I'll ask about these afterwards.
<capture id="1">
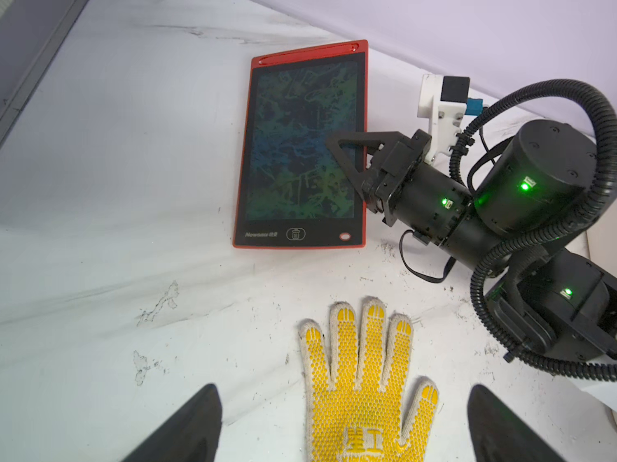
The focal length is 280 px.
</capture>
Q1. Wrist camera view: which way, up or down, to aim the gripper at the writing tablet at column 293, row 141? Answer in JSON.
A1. {"estimate": "up"}

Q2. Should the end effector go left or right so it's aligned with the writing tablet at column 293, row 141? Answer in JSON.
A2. {"estimate": "left"}

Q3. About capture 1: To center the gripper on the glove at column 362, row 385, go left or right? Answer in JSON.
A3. {"estimate": "right"}

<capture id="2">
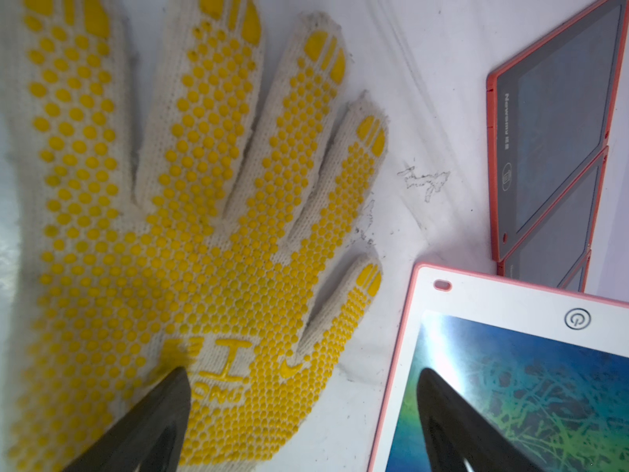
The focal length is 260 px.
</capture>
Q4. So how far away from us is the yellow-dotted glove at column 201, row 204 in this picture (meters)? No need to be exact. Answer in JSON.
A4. {"estimate_m": 0.09}

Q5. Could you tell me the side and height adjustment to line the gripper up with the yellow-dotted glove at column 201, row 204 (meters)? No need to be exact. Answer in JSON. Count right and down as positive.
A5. {"right_m": -0.04, "down_m": -0.06}

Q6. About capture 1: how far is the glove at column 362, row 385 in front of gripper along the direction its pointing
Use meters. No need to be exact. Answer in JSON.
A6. {"estimate_m": 0.14}

